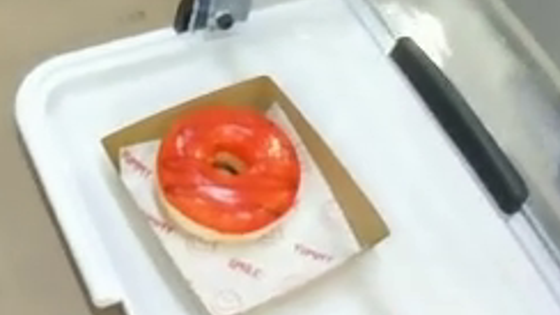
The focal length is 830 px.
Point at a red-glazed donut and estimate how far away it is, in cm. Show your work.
Location: (228, 162)
Edges: (157, 173), (299, 173)
Size in the image = 299 - 157 = 142 px
Real size ≈ 8.8 cm
Depth = focal length · real size / size in the image = 830 · 8.8 / 142 = 51.4 cm
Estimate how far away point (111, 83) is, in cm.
55.8
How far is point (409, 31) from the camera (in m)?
0.37
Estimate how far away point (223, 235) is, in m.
0.49
